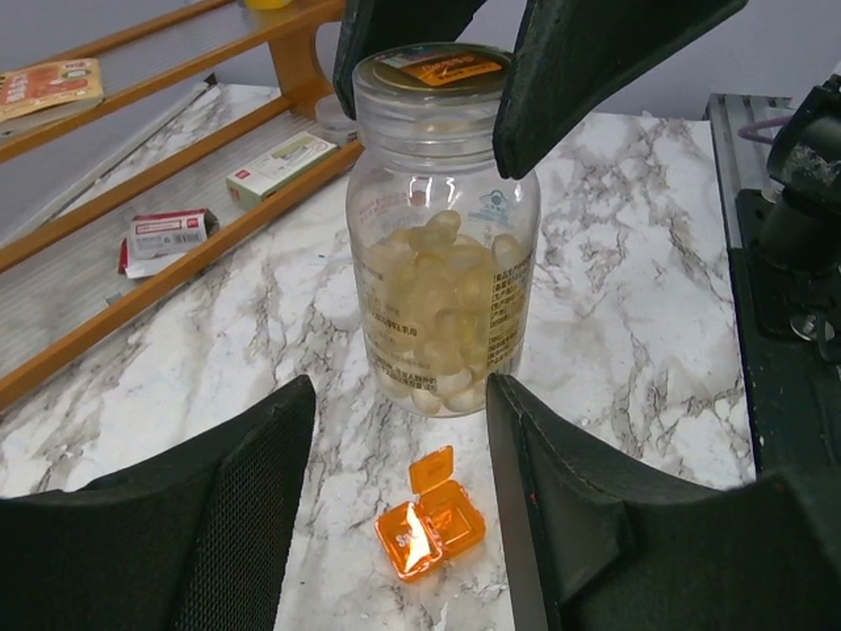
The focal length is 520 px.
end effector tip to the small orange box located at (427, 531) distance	18.0 cm
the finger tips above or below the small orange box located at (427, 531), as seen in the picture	above
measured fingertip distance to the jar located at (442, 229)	5.4 cm
